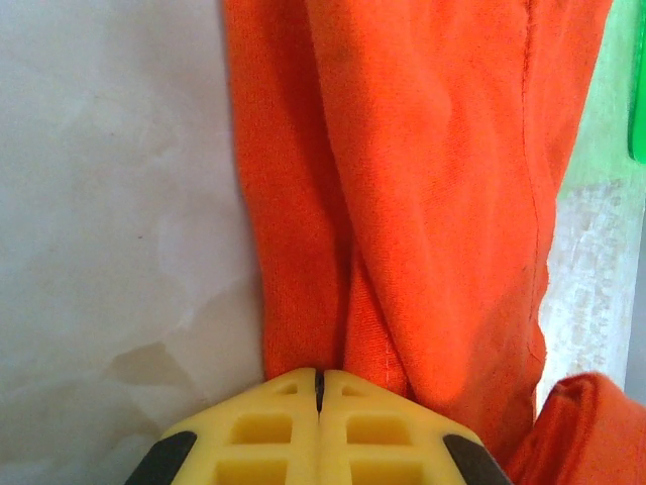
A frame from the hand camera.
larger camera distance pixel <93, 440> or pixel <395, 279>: pixel <395, 279>
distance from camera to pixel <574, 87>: 7.4 inches
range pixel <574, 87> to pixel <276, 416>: 8.1 inches
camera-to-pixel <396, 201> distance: 3.4 inches
